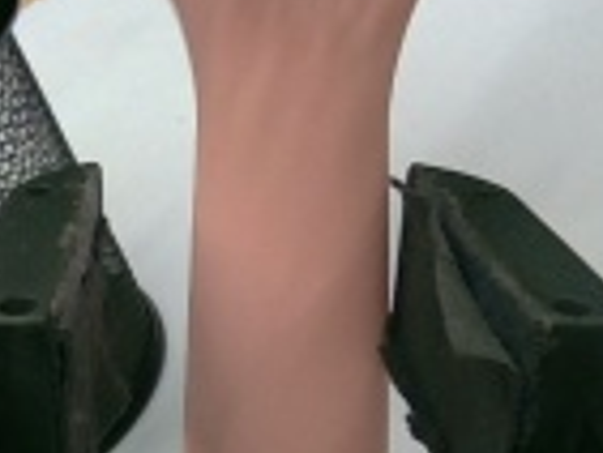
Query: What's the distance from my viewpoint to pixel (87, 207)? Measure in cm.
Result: 10.1 centimeters.
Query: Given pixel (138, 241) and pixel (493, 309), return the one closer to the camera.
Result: Pixel (493, 309).
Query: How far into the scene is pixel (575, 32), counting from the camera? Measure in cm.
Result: 30.2 centimeters.
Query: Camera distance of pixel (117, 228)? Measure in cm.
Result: 28.4 centimeters.
